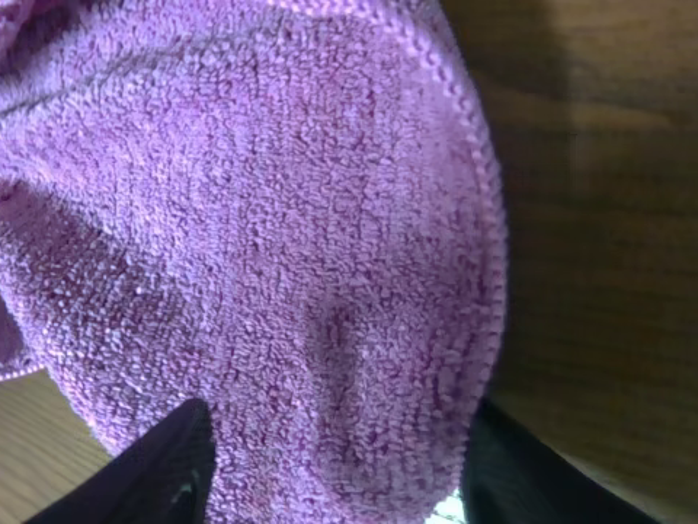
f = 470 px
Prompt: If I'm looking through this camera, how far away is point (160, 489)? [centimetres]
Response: 7.1 centimetres.

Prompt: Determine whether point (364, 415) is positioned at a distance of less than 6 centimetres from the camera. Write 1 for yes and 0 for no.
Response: 0

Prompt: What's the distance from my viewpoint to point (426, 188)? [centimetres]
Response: 9.6 centimetres.

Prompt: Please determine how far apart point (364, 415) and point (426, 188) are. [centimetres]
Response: 4.8 centimetres.

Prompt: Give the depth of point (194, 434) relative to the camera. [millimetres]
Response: 84 millimetres.

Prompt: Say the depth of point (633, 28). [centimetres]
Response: 8.6 centimetres.

